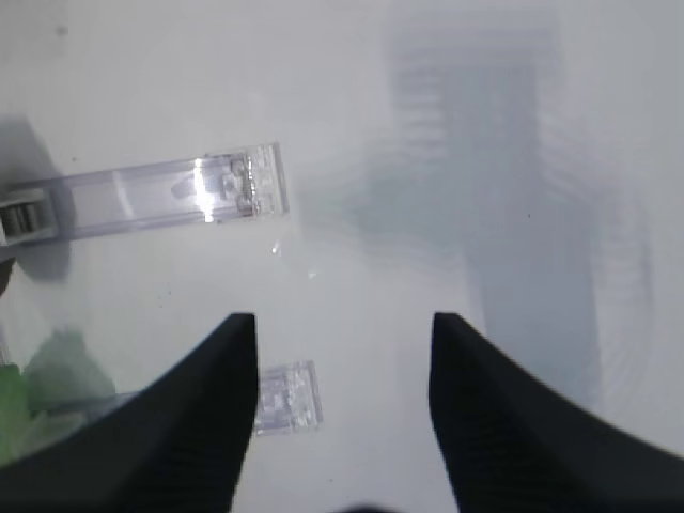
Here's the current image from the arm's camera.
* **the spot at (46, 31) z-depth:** 25.8 cm
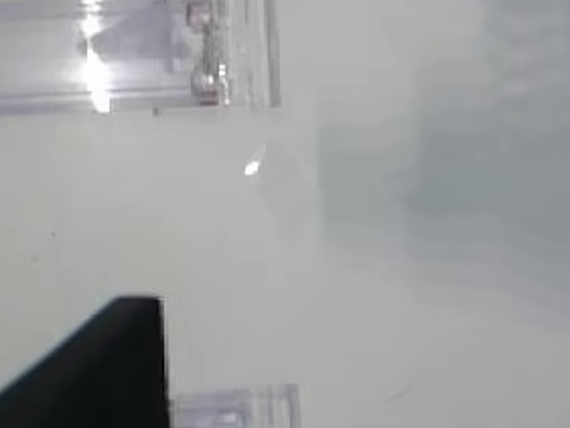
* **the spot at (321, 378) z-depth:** 31.4 cm
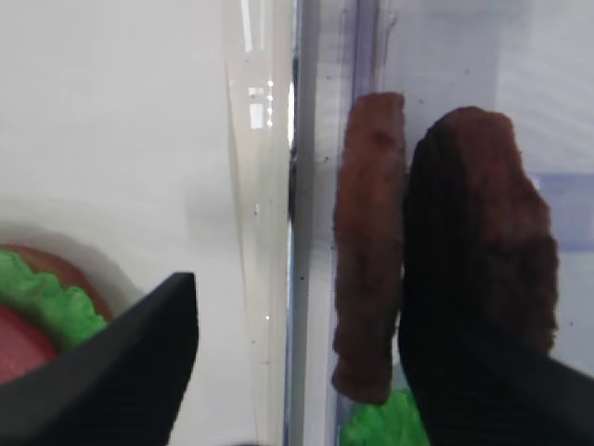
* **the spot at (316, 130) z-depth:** 18.7 cm
